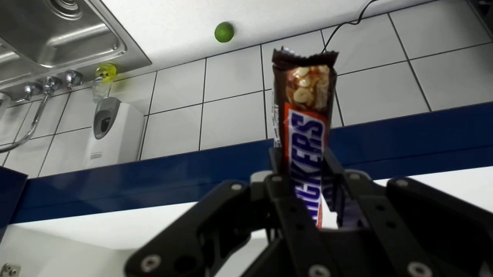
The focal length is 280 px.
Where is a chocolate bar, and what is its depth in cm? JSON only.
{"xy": [305, 75], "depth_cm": 13.6}
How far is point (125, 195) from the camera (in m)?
0.40
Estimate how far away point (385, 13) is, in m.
0.85
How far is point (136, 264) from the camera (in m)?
0.08
